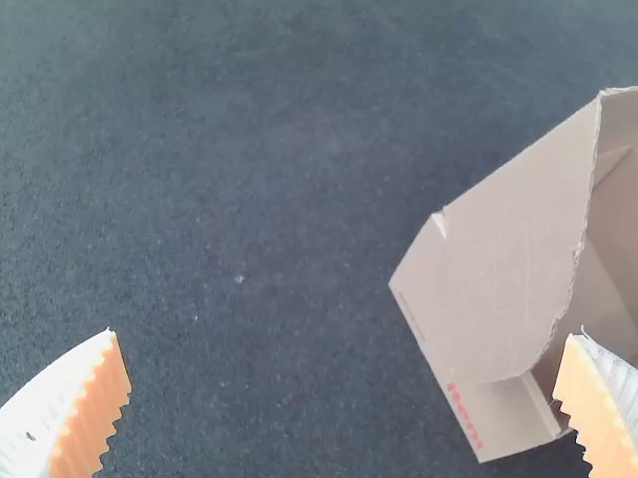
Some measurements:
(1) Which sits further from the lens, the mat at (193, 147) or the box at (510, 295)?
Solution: mat
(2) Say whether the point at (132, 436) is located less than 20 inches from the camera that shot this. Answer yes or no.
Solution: yes
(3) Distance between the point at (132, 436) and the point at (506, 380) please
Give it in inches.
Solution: 8.0
